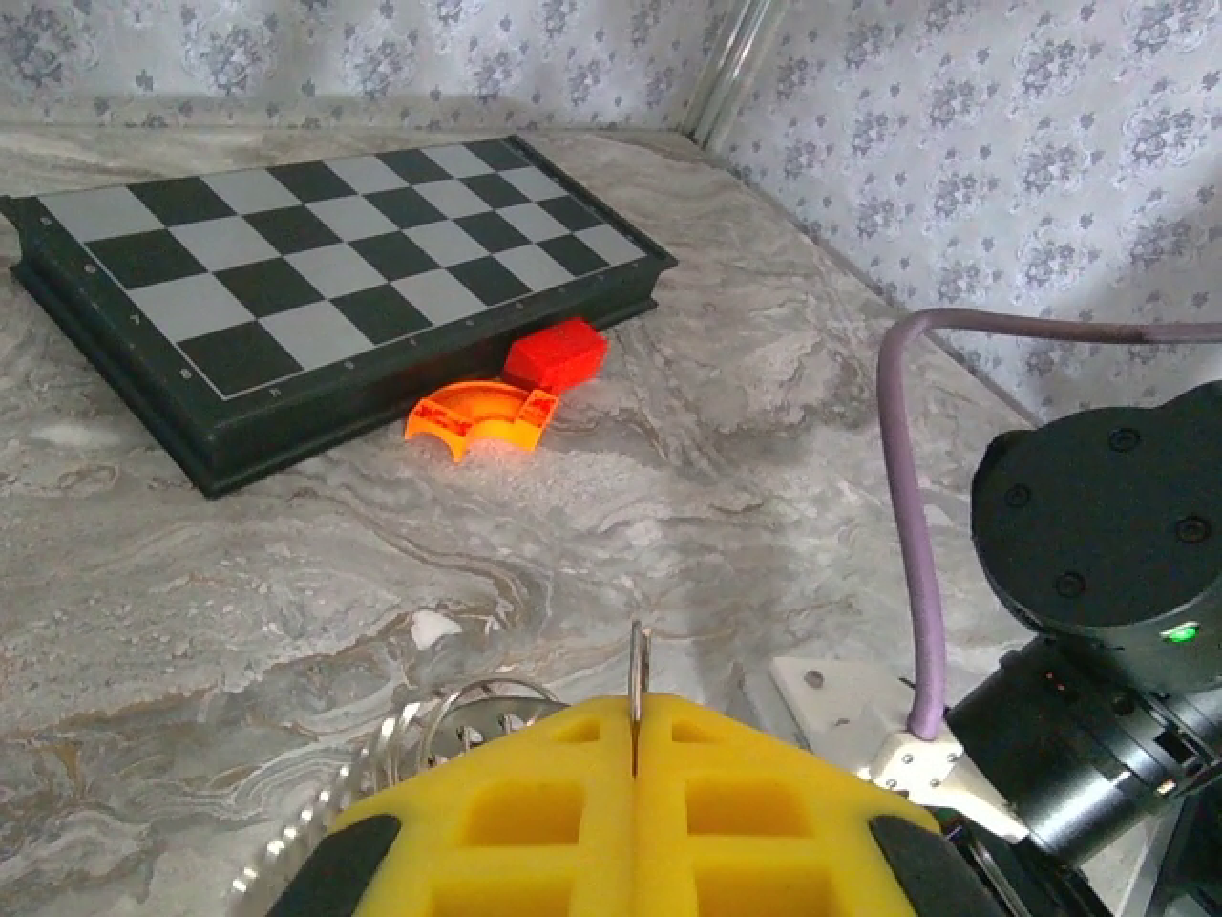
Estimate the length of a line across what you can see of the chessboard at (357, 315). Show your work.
Real span ≈ 35.0 cm
Edge pixels: (81, 350), (655, 279)
Span in pixels = √((655 − 81)² + (350 − 279)²) = 578 px
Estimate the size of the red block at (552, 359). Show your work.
Real span ≈ 6.4 cm
Edge pixels: (511, 381), (600, 336)
Span in pixels = √((600 − 511)² + (381 − 336)²) = 100 px
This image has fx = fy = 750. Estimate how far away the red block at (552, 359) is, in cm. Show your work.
Depth = focal length × real span / span in pixels = 750 × 6.4 / 100 = 48.0 cm
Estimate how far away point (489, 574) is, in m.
0.36
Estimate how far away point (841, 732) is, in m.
0.21
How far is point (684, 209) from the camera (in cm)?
72.0
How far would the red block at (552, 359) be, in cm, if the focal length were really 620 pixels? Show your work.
Depth = focal length × real span / span in pixels = 620 × 6.4 / 100 = 39.7 cm
